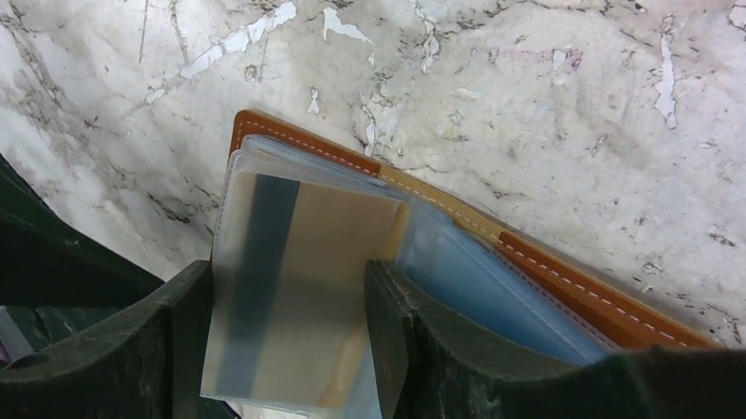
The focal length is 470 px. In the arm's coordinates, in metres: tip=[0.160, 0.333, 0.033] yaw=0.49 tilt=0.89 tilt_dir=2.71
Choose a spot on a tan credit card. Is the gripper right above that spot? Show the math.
Tan credit card: pixel (316, 273)
Where the gripper would land: (291, 269)
Offset right in the image ≈ 0.008 m
Offset up in the image ≈ -0.001 m
Image right, in the arm's axes = (cos(yaw), sin(yaw)) = (cos(0.49), sin(0.49)) = (0.882, 0.471)
Image up, in the arm's axes = (-sin(yaw), cos(yaw)) = (-0.471, 0.882)
Move = offset right × image right + offset up × image up = 0.008 × (0.882, 0.471) + (-0.001) × (-0.471, 0.882) = (0.008, 0.003) m
Target = tip + move = (0.160, 0.333) + (0.008, 0.003) = (0.168, 0.336) m
Distance to move = √(0.008² + 0.003²) = 0.009 m
Lined up (within 0.02 m)? 0.009 < 0.02, so yes
